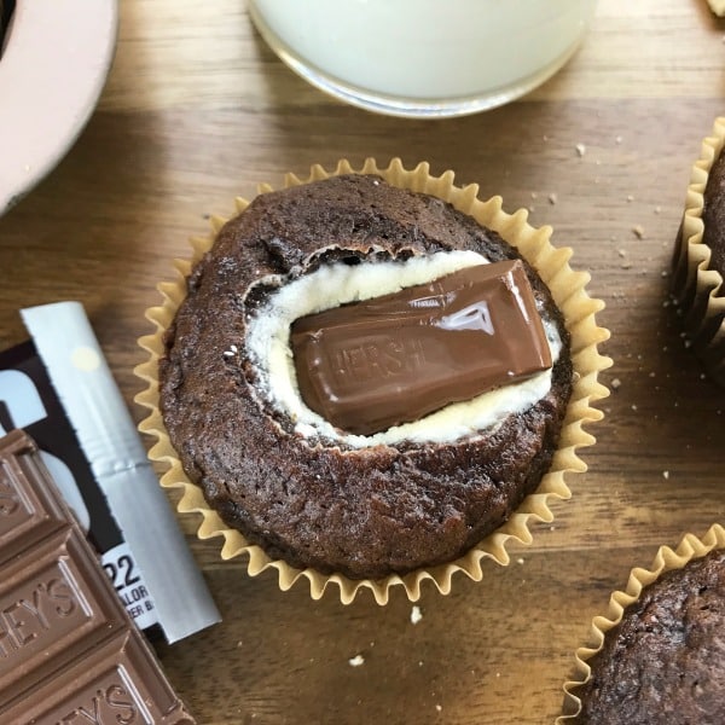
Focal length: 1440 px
Q: Using depth, how far is the spot at pixel <10, 266> from the milk chocolate piece at pixel <419, 347>?
A: 0.073 meters
Q: I want to know how far the brown paper cupcake liner at pixel <569, 434> is from the camera.
A: 0.210 meters
Q: How far back from the lens is the milk chocolate piece at pixel <419, 347>?
A: 0.196 meters
